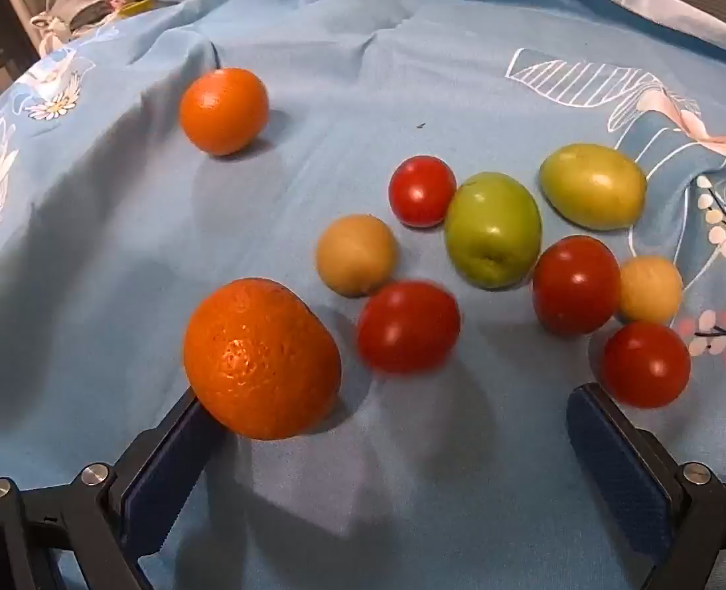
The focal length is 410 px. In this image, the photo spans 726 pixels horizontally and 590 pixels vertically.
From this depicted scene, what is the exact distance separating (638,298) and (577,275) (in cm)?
2.5

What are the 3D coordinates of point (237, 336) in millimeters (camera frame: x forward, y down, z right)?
(87, 9, -28)

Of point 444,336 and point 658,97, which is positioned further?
point 658,97

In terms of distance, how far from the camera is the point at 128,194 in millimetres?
173

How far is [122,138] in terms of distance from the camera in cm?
17.1

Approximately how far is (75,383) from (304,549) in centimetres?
9.8

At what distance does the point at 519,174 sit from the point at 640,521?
6.00 inches

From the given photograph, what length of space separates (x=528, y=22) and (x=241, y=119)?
31.5 centimetres

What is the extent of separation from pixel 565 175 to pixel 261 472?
0.147m

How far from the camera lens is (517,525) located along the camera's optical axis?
0.294 ft

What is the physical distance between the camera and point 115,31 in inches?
13.68

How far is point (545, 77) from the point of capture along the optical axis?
0.620ft

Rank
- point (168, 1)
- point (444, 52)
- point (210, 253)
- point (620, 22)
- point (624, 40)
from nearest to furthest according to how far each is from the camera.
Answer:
point (210, 253), point (444, 52), point (624, 40), point (620, 22), point (168, 1)

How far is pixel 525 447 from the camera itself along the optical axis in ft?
0.338

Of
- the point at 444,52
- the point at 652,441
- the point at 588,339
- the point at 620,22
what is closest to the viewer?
the point at 652,441

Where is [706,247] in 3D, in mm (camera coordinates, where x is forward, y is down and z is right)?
(109, -15, 124)

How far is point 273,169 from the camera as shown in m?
0.181

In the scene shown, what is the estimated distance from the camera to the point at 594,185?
13.2cm

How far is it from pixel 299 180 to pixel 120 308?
9.4 cm

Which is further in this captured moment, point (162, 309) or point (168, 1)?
point (168, 1)

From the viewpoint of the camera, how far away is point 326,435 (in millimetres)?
111

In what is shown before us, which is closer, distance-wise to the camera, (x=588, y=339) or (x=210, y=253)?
(x=588, y=339)

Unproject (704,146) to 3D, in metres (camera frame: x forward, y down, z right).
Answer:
(0.128, -0.066, 0.153)
